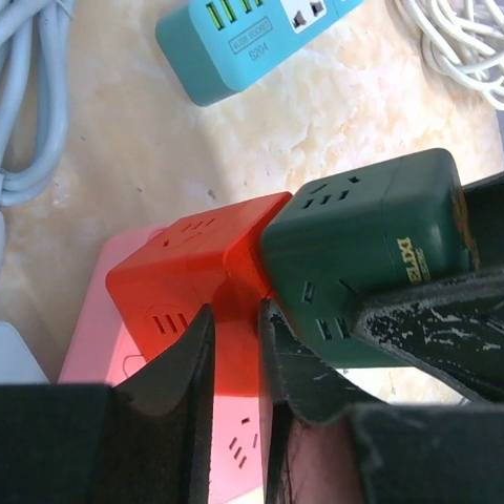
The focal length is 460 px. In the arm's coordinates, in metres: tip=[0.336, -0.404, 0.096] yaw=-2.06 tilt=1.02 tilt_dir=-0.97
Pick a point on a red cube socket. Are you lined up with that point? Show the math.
Red cube socket: at (194, 263)
Going straight down, the gripper lands at: (237, 310)
Gap right in the image ≈ -0.013 m
Gap up in the image ≈ 0.016 m
Image right, in the arm's axes = (cos(yaw), sin(yaw)) = (cos(-2.06), sin(-2.06)) = (-0.470, -0.883)
Image up, in the arm's axes = (-sin(yaw), cos(yaw)) = (0.883, -0.470)
Move = gap right * image right + gap up * image up = -0.013 * (-0.470, -0.883) + 0.016 * (0.883, -0.470) = (0.020, 0.004) m
Goal = tip + move = (0.336, -0.404) + (0.020, 0.004) = (0.356, -0.400) m
Length of the move = sqrt(0.020^2 + 0.004^2) = 0.02040 m
Lined up (within 0.02 m)? 0.02040 >= 0.02, so no
